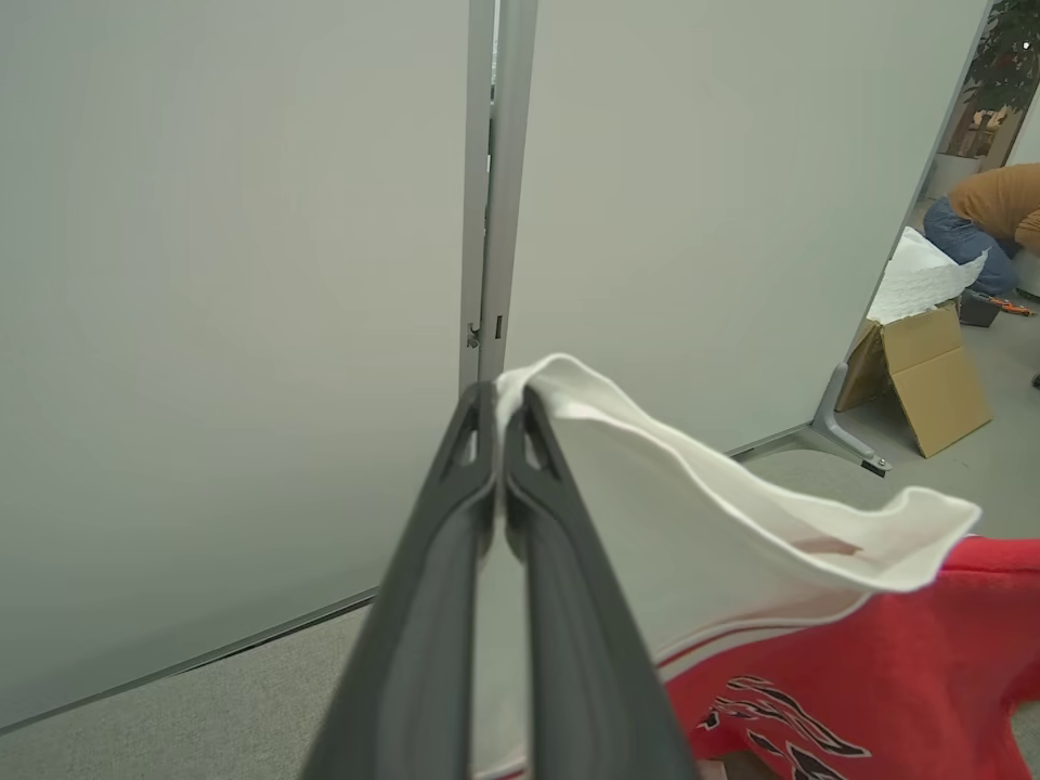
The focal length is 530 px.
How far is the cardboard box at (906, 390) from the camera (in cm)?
110.2
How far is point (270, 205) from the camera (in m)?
0.421
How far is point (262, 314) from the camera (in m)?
0.461
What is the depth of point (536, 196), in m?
0.534
